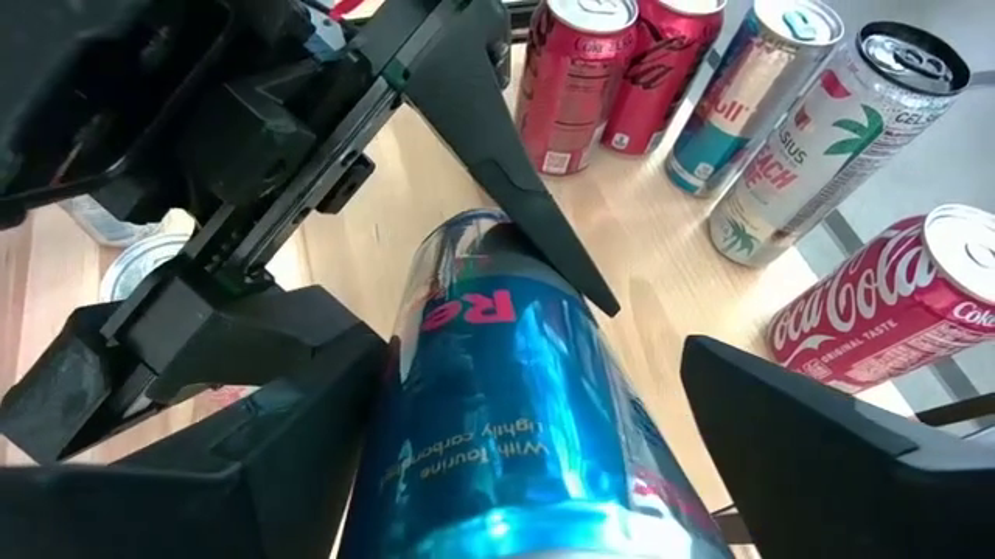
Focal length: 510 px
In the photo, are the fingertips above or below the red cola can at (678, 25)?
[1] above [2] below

2

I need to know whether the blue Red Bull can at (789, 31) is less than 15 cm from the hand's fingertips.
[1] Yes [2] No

2

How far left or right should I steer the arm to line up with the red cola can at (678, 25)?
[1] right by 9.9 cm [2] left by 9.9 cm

1

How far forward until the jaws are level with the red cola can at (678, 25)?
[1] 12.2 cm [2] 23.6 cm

2

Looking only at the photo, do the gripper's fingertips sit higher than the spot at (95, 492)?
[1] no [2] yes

2

